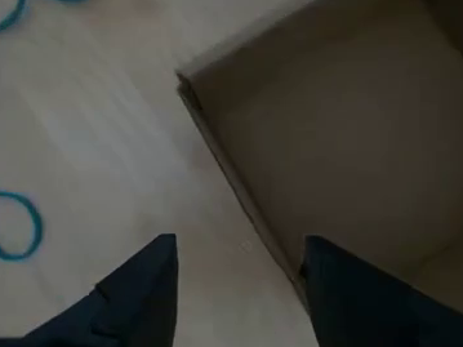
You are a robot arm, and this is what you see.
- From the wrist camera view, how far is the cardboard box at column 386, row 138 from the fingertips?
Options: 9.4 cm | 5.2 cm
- 9.4 cm
